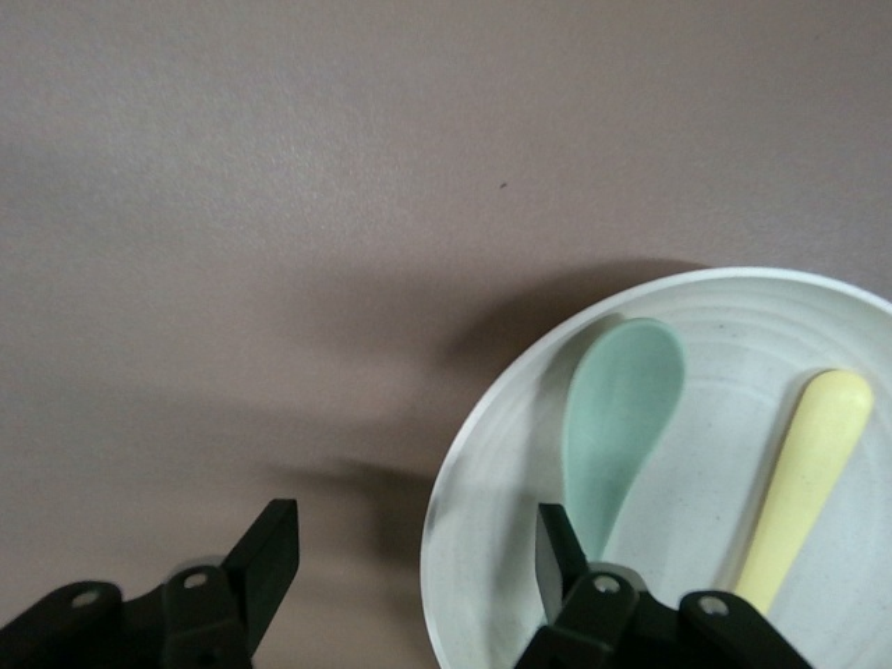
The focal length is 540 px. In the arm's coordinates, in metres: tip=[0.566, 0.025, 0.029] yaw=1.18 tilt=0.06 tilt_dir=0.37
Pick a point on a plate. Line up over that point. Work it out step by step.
Plate: pixel (481, 460)
Spot straight below the gripper: (418, 498)
Gap right in the picture ~ 0.023 m
Gap up in the picture ~ 0.015 m
Picture right, in the arm's axes = (cos(yaw), sin(yaw)) = (cos(1.18), sin(1.18)) = (0.381, 0.925)
Picture up, in the arm's axes = (-sin(yaw), cos(yaw)) = (-0.925, 0.381)
Move = gap right * picture right + gap up * picture up = 0.023 * (0.381, 0.925) + 0.015 * (-0.925, 0.381) = (-0.005, 0.027) m
Target = tip + move = (0.566, 0.025) + (-0.005, 0.027) = (0.561, 0.052) m
Length of the move = sqrt((-0.005)**2 + 0.027**2) = 0.027 m
Lined up before moving (within 0.02 m)? 0.027 >= 0.02, so no
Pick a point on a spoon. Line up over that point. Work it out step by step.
Spoon: pixel (620, 418)
Spot straight below the gripper: (418, 498)
Gap right in the picture ~ 0.071 m
Gap up in the picture ~ 0.030 m
Picture right, in the arm's axes = (cos(yaw), sin(yaw)) = (cos(1.18), sin(1.18)) = (0.381, 0.925)
Picture up, in the arm's axes = (-sin(yaw), cos(yaw)) = (-0.925, 0.381)
Move = gap right * picture right + gap up * picture up = 0.071 * (0.381, 0.925) + 0.030 * (-0.925, 0.381) = (-0.001, 0.077) m
Target = tip + move = (0.566, 0.025) + (-0.001, 0.077) = (0.565, 0.102) m
Length of the move = sqrt((-0.001)**2 + 0.077**2) = 0.077 m
Lined up before moving (within 0.02 m)? 0.077 >= 0.02, so no
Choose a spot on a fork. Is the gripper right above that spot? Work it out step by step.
Fork: pixel (810, 474)
Spot straight below the gripper: (418, 498)
Gap right in the picture ~ 0.140 m
Gap up in the picture ~ 0.007 m
Picture right, in the arm's axes = (cos(yaw), sin(yaw)) = (cos(1.18), sin(1.18)) = (0.381, 0.925)
Picture up, in the arm's axes = (-sin(yaw), cos(yaw)) = (-0.925, 0.381)
Move = gap right * picture right + gap up * picture up = 0.140 * (0.381, 0.925) + 0.007 * (-0.925, 0.381) = (0.047, 0.132) m
Target = tip + move = (0.566, 0.025) + (0.047, 0.132) = (0.613, 0.157) m
Length of the move = sqrt(0.047**2 + 0.132**2) = 0.140 m
Lined up (within 0.02 m)? 0.140 >= 0.02, so no
